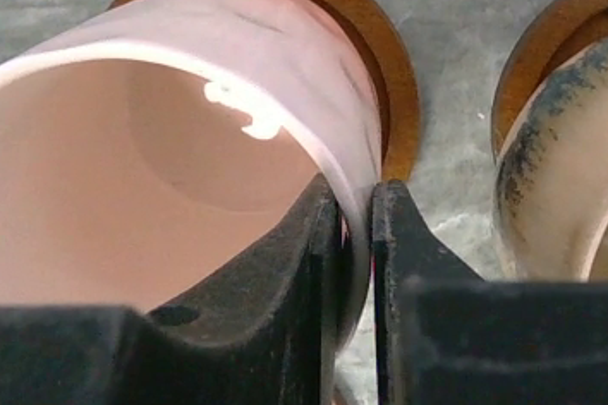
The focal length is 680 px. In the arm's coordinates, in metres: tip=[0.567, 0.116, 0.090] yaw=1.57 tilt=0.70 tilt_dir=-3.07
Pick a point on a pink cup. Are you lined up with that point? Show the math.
Pink cup: at (153, 162)
Going straight down, the gripper lands at: (391, 121)
Error right in the picture ~ -0.067 m
Error up in the picture ~ -0.007 m
Picture right, in the arm's axes = (cos(yaw), sin(yaw)) = (cos(1.57), sin(1.57)) = (0.001, 1.000)
Picture up, in the arm's axes = (-sin(yaw), cos(yaw)) = (-1.000, 0.001)
Move = error right * picture right + error up * picture up = -0.067 * (0.001, 1.000) + (-0.007) * (-1.000, 0.001) = (0.007, -0.067) m
Goal = tip + move = (0.567, 0.116) + (0.007, -0.067) = (0.574, 0.049) m
Length of the move = sqrt(0.007**2 + (-0.067)**2) = 0.067 m
Lined up (within 0.02 m)? 0.067 >= 0.02, so no
